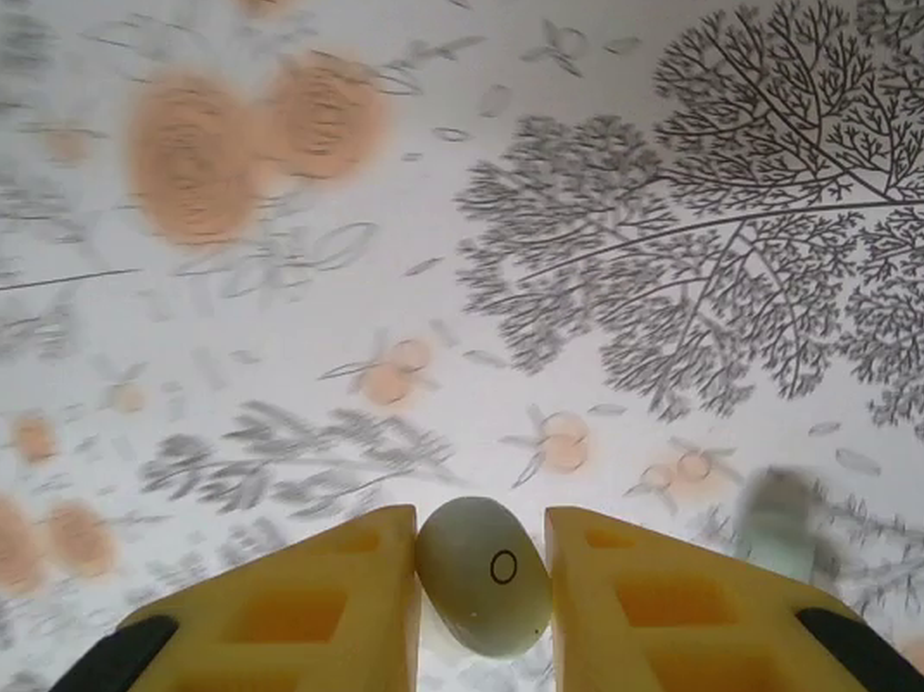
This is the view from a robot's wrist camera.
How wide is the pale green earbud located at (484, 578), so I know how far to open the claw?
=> 0.6 in
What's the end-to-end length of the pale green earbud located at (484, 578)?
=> 0.8 in
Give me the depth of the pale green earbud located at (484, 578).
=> 3.3 in
